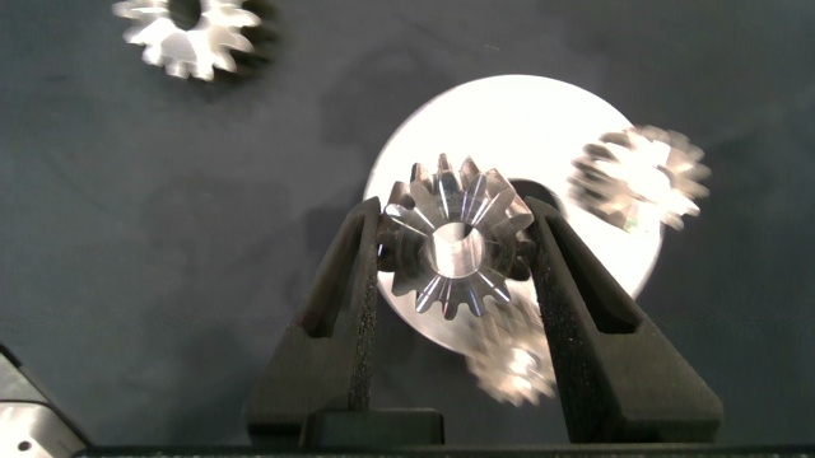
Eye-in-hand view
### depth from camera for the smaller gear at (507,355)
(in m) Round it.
0.18 m.

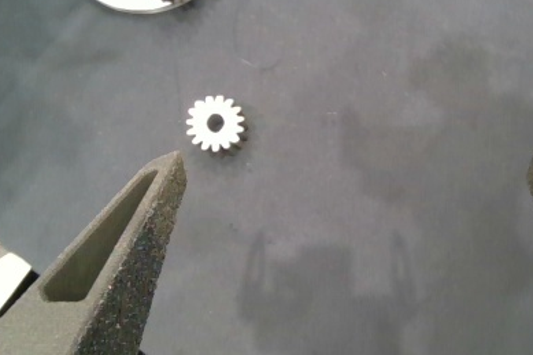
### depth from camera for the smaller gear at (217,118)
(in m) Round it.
0.34 m.

